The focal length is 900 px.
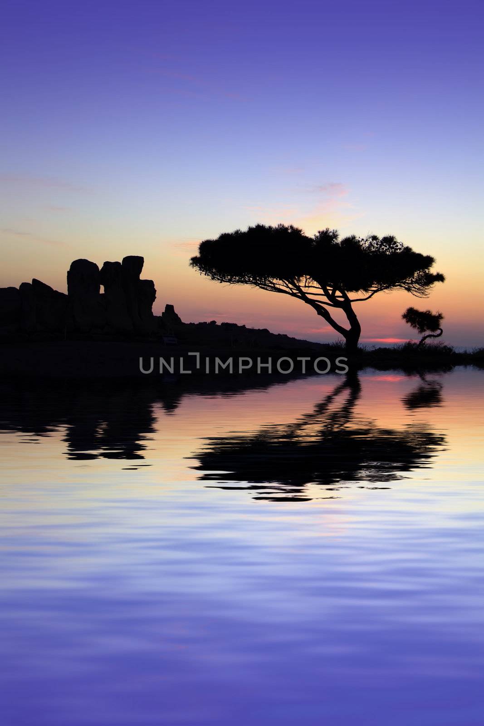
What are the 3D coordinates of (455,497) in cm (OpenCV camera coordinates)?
(275, 174, 1162)

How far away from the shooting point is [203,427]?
2100cm

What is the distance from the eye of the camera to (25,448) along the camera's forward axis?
54.5ft

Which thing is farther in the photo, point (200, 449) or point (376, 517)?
point (200, 449)

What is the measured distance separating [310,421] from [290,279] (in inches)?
1702

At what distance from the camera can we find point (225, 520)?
10180 mm

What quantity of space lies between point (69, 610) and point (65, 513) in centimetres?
383

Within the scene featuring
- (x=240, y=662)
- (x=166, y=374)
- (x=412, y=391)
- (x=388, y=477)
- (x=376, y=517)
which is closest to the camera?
(x=240, y=662)

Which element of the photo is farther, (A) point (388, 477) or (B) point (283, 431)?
(B) point (283, 431)

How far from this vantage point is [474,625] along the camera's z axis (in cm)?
646

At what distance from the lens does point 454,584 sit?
7.53 metres

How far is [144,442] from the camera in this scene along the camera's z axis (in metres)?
17.8

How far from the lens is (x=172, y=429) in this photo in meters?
20.4

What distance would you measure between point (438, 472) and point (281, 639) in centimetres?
834

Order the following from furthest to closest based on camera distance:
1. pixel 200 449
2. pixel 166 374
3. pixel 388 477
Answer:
pixel 166 374, pixel 200 449, pixel 388 477

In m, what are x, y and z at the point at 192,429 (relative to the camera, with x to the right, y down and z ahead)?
(-1.13, 1.52, 20.56)

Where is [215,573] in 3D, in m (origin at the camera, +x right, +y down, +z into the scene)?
(-0.23, 1.83, 7.82)

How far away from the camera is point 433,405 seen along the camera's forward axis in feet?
93.9

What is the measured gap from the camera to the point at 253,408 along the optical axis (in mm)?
27094

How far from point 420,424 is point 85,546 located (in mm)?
14765

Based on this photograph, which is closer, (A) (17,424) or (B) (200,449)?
(B) (200,449)

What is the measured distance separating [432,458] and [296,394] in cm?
1763

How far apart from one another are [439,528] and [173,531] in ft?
9.39
